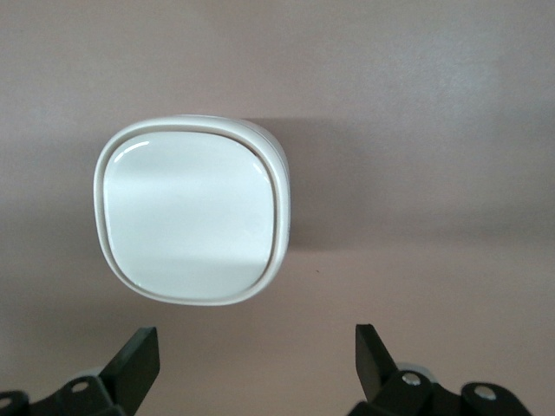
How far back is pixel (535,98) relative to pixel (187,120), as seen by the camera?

0.101 meters

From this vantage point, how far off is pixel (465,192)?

0.342 meters

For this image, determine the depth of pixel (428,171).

0.338 meters

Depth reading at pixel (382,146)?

0.334 meters

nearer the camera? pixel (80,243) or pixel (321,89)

Pixel (321,89)

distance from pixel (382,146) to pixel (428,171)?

0.054 meters

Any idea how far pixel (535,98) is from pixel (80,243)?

0.500 meters

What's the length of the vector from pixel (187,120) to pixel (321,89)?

0.159 meters

